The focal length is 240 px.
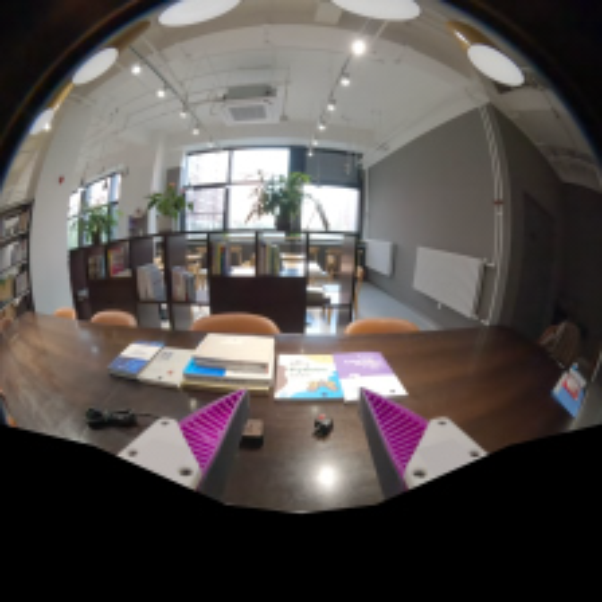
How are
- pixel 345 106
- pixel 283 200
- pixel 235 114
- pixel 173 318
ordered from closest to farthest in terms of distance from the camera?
1. pixel 283 200
2. pixel 173 318
3. pixel 235 114
4. pixel 345 106

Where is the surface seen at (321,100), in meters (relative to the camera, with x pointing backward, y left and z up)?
(-3.456, -0.401, 4.078)

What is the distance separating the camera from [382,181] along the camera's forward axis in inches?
191.57

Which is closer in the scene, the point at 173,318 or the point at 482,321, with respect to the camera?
the point at 173,318

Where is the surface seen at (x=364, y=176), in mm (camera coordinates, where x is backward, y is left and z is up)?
(-5798, -1761, 3495)

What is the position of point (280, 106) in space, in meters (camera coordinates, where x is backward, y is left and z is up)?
(-2.656, 0.317, 2.979)

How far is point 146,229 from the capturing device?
16.698 feet

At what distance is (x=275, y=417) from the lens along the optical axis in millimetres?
547

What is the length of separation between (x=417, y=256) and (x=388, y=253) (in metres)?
1.17

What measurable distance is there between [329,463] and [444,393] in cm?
45.4

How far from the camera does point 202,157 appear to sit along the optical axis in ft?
17.47

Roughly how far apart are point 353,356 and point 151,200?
209.7 centimetres

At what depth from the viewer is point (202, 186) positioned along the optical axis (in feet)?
18.48

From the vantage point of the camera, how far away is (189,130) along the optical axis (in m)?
4.65

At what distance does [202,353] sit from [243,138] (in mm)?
6093

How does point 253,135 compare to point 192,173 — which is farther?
point 192,173

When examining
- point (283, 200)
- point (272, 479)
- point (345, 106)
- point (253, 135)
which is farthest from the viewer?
point (253, 135)

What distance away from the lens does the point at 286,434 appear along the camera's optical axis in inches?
19.43

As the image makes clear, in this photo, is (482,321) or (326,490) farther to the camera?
(482,321)

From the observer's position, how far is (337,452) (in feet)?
1.44

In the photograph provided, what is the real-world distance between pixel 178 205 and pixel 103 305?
131.3cm

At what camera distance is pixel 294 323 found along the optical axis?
188.0cm

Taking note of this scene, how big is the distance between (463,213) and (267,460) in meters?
3.42
